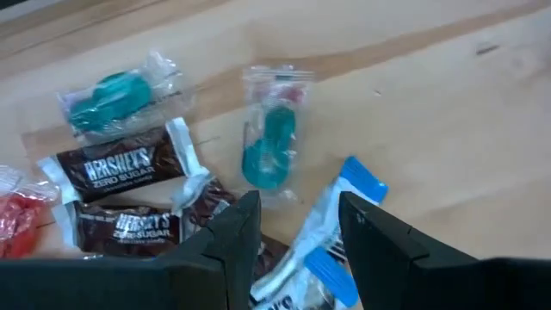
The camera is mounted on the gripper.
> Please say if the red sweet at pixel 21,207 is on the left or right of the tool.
Left.
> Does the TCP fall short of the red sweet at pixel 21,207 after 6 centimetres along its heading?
No.
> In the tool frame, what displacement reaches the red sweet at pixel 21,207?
Left: 15.5 centimetres, down: 2.5 centimetres, forward: 4.0 centimetres.
